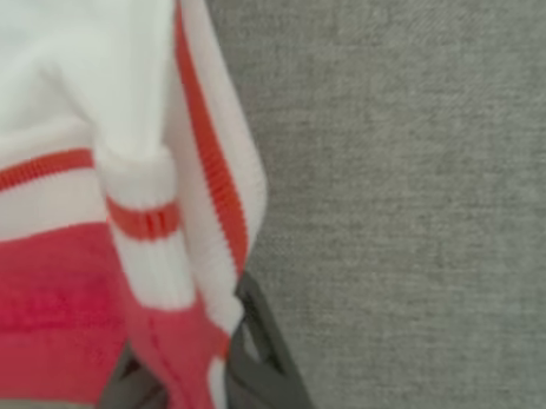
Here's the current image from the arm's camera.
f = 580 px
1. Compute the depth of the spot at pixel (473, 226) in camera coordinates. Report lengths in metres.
I'd estimate 0.12 m.
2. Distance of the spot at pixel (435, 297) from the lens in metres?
Maybe 0.12 m.
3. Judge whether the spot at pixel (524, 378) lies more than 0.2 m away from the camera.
no
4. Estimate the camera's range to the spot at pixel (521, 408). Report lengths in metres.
It's roughly 0.12 m from the lens.
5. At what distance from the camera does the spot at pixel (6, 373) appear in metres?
I'd say 0.12 m.
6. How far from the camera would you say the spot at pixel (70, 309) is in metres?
About 0.11 m from the camera.
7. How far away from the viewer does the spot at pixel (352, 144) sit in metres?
Close to 0.12 m.
